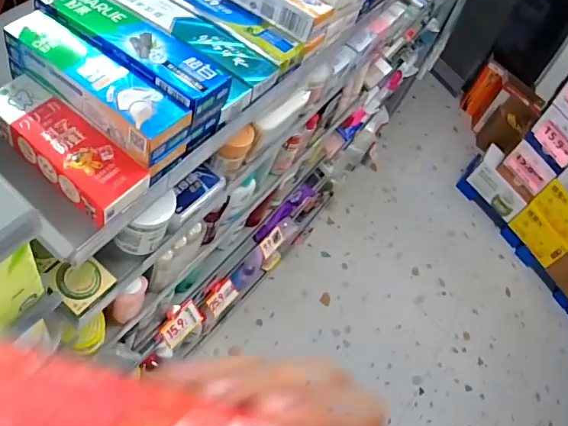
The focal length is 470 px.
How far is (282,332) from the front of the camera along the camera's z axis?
1.637 m

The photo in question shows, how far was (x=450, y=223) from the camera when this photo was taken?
2212mm

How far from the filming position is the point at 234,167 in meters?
0.562

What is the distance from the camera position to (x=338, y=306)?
1783 mm

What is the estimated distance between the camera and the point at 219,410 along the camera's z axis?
141 millimetres

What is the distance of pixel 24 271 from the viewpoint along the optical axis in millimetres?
281

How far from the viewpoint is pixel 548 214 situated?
6.620 ft
